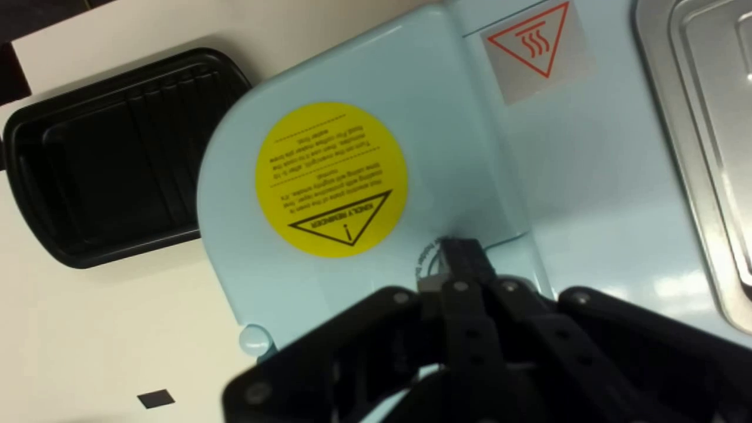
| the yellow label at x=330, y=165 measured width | 0.064 meters |
